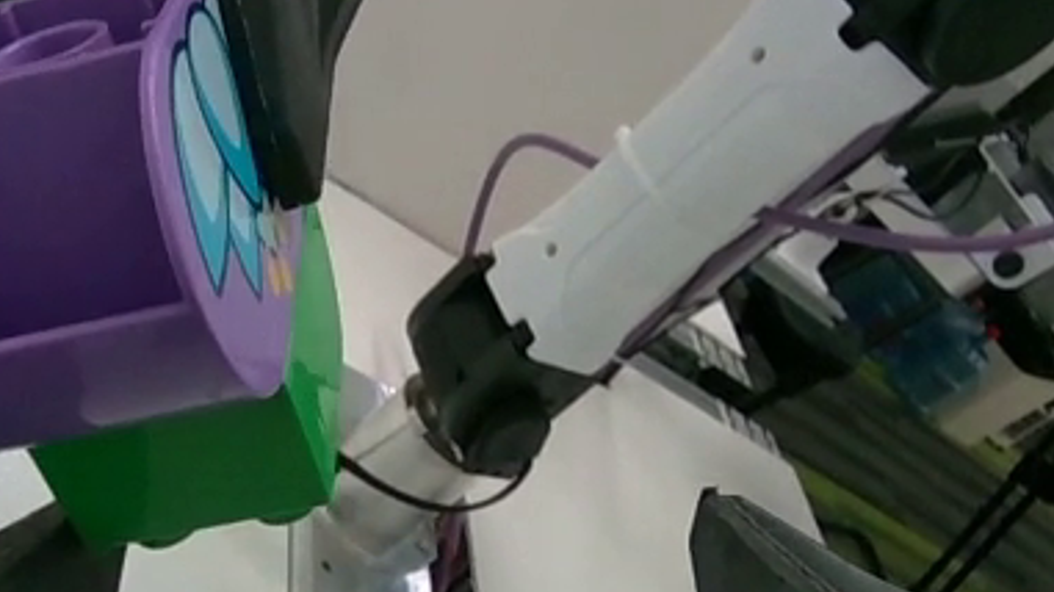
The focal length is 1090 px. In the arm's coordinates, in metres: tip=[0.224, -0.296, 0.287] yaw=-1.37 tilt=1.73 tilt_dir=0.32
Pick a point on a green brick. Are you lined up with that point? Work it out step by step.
Green brick: pixel (206, 446)
Where the gripper would land, going straight down: below the image
Gap right in the image ≈ -0.032 m
Gap up in the image ≈ -0.014 m (as if seen from straight overhead; perspective puts the point's pixel above the landing spot)
Image right, in the arm's axes = (cos(yaw), sin(yaw)) = (cos(-1.37), sin(-1.37)) = (0.199, -0.980)
Image up, in the arm's axes = (-sin(yaw), cos(yaw)) = (0.980, 0.199)
Move = gap right × image right + gap up × image up = -0.032 × (0.199, -0.980) + (-0.014) × (0.980, 0.199) = (-0.020, 0.029) m
New position = tip + move = (0.224, -0.296) + (-0.020, 0.029) = (0.204, -0.267) m
Length of the move = √((-0.020)² + 0.029²) = 0.035 m
Lined up (within 0.02 m)? 0.035 ≥ 0.02, so no
